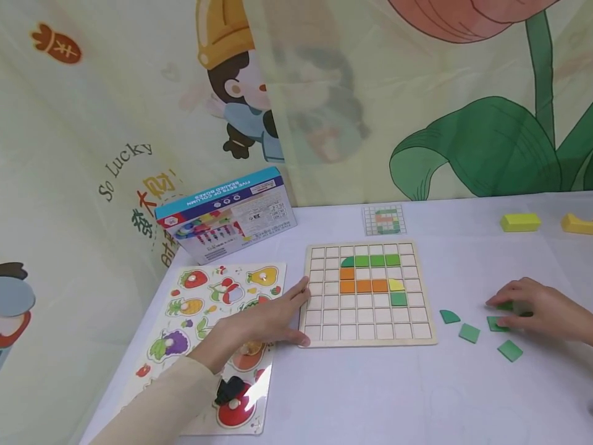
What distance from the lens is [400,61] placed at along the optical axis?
417 mm

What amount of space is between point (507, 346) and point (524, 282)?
111mm

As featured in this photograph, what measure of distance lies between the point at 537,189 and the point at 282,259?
576mm

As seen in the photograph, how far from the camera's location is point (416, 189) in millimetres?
610

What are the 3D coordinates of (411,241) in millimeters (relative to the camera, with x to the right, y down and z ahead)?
(230, 42, 558)

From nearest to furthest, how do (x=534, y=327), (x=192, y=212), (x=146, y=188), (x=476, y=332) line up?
(x=534, y=327) < (x=476, y=332) < (x=192, y=212) < (x=146, y=188)

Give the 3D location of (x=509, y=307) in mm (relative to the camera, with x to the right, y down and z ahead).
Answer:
(349, 156, 434)

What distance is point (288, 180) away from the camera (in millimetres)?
636

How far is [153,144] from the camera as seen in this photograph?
2.148ft

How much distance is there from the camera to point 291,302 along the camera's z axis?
0.464 meters

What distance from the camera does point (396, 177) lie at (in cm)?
59.1

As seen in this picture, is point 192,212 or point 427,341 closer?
point 427,341

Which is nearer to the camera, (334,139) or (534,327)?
(534,327)

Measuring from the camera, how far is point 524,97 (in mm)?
420

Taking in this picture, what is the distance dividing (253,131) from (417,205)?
0.386 m

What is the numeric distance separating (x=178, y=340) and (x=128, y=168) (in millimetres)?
406

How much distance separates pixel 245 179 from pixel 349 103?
0.232m

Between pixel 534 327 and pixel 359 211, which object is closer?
pixel 534 327

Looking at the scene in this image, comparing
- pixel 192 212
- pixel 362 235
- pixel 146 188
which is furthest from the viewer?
pixel 146 188

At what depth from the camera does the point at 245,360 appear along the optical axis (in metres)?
0.477

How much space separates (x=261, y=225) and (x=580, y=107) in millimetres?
614

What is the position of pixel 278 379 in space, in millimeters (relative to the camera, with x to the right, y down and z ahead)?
(-25, 260, 442)

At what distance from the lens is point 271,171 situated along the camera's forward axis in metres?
0.550
